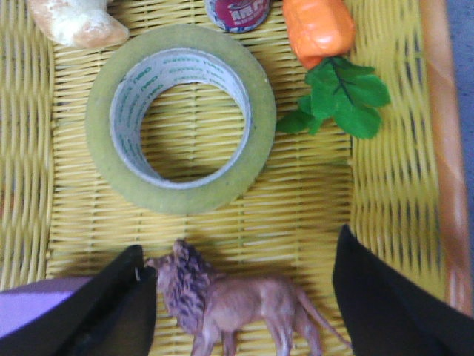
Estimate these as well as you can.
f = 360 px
Q: How broad is the yellow-green tape roll located at (170, 55), in millimetres? Leave out the unit.
A: 110
